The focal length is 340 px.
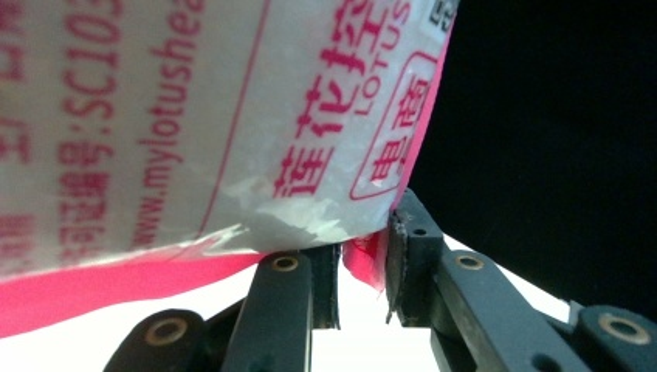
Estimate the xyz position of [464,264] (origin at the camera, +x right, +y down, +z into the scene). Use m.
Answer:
(0.029, 0.016, 0.071)

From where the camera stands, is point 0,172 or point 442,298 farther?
point 442,298

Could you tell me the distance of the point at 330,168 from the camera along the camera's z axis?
0.063m

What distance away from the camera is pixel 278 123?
5.2 centimetres

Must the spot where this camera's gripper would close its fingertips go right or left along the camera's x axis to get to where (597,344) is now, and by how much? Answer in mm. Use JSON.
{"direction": "right", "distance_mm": 33}

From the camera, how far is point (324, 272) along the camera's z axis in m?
0.080

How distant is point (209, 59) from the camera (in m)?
0.043

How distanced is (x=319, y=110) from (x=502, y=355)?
45 millimetres

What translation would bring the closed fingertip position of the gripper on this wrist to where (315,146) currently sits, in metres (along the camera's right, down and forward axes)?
(-0.012, -0.014, -0.055)

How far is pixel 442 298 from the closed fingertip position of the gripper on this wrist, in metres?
0.048

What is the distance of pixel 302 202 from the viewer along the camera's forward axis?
0.218ft

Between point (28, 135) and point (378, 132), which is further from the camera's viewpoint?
point (378, 132)

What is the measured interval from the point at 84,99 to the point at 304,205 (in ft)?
0.129

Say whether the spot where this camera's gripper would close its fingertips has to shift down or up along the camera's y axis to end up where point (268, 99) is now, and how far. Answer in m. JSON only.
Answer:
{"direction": "up", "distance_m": 0.020}

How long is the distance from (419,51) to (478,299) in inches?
1.76

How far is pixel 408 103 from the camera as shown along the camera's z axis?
0.064 metres

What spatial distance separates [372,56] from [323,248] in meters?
0.045

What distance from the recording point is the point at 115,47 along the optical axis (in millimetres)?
38

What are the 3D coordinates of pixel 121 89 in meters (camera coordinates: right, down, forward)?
(-0.025, -0.012, 0.041)

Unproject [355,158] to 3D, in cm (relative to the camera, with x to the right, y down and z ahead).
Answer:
(0.5, -0.5, 6.5)

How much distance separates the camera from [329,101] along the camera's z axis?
5.4cm

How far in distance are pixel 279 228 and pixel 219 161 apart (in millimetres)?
22

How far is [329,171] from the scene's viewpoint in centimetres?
6.4
